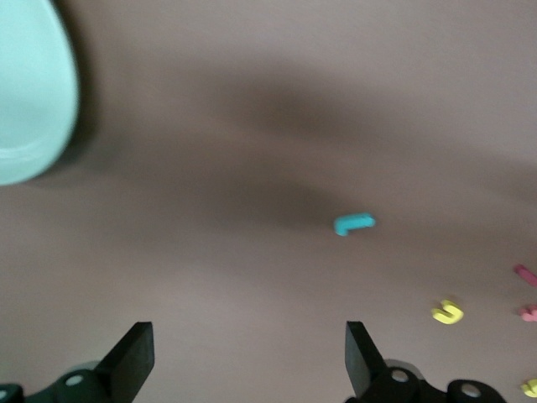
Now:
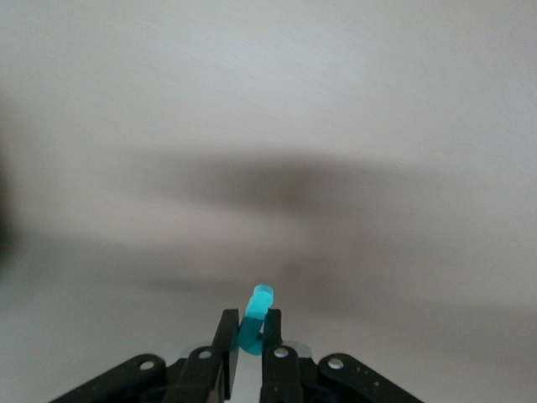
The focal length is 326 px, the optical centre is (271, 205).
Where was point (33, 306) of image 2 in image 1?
[104, 178]
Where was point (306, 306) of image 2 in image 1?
[320, 203]
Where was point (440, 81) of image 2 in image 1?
[466, 32]
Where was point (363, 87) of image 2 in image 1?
[403, 29]
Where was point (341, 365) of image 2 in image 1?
on the gripper
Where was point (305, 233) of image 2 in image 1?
[331, 146]
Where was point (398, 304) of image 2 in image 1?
[389, 210]
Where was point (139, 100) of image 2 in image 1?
[213, 12]
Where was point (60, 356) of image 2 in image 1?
[122, 219]
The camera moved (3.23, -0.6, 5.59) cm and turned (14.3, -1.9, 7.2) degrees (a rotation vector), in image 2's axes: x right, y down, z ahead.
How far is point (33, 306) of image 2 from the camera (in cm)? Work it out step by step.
In image 1: (104, 178)
Lens distortion: small
With the camera's turn undone = (104, 178) rotated by (-14.3, 1.9, -7.2) degrees = (118, 280)
Disparity in x = 118 - 33 = 85 px
Pixels from centre = 118 - 271 = -153 px
Depth = (focal length * move right - pixels from centre * move ahead) / disparity = (326 * 3.23 - (-153) * 5.59) / 85 = (1052.98 - (-855.27)) / 85 = 1908.25 / 85 = 22.4 cm
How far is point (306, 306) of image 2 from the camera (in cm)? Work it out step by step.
In image 1: (320, 203)
Lens distortion: small
With the camera's turn undone = (320, 203) rotated by (-14.3, 1.9, -7.2) degrees = (337, 279)
Disparity in x = 337 - 306 = 31 px
Pixels from centre = 337 - 271 = 66 px
Depth = (focal length * move right - pixels from centre * move ahead) / disparity = (326 * 3.23 - 66 * 5.59) / 31 = (1052.98 - 368.94) / 31 = 684.04 / 31 = 22.1 cm
